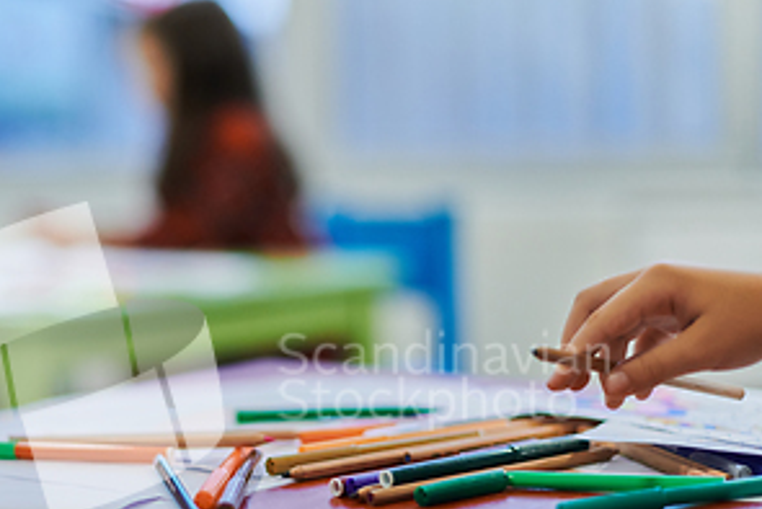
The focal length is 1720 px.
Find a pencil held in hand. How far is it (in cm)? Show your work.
Pixel: (610, 365)
Endpoints: (533, 350), (745, 396)
Apparent span = √((745 − 533)² + (396 − 350)²) = 217 px
Real span ≈ 11.2 cm
Depth = focal length × real span ÷ apparent span = 1720 × 11.2 ÷ 217 = 88.8 cm
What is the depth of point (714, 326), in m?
0.89
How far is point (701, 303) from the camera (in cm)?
89.1
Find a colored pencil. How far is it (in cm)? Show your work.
Pixel: (424, 450)
Endpoints: (290, 476), (574, 425)
Apparent span = √((574 − 290)² + (476 − 425)²) = 289 px
Real span ≈ 14.0 cm
Depth = focal length × real span ÷ apparent span = 1720 × 14.0 ÷ 289 = 83.3 cm
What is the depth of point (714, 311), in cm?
89.0
